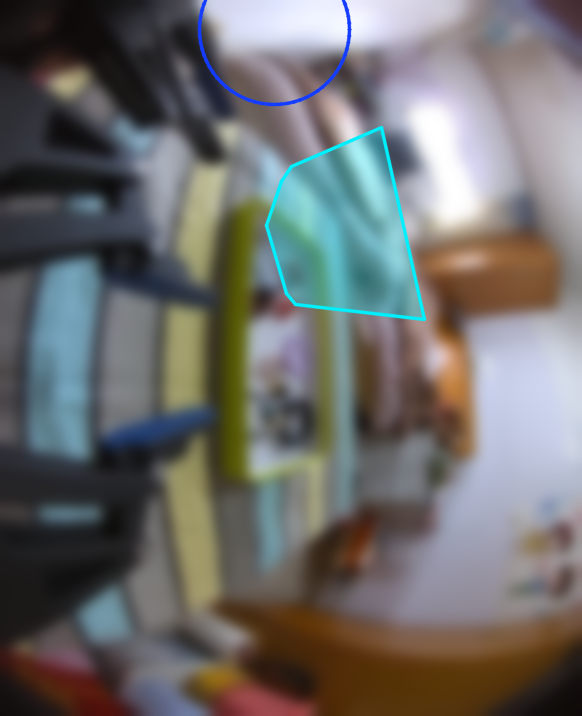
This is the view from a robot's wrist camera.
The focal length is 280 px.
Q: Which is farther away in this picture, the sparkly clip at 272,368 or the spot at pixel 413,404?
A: the spot at pixel 413,404
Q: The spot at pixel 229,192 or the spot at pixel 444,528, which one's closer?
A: the spot at pixel 229,192
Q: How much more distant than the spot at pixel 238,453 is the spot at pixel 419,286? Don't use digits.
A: one hundred seventy-two centimetres
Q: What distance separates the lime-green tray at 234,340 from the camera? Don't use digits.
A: twenty-four centimetres
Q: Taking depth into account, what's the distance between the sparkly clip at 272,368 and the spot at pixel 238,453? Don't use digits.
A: eleven centimetres
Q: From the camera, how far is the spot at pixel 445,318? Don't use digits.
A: two hundred twenty-one centimetres
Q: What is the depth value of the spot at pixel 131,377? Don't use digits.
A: seventeen centimetres
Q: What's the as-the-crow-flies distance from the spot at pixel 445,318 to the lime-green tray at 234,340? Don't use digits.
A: two hundred fifty-four centimetres
